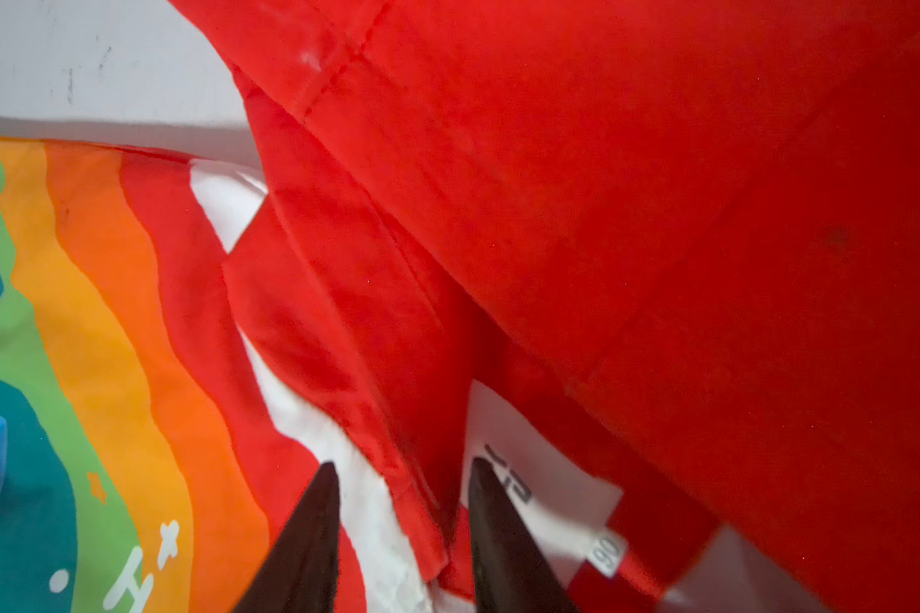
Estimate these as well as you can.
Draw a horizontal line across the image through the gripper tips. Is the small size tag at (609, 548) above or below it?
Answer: below
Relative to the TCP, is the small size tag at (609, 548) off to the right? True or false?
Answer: true
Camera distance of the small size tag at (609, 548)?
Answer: 9.6 cm
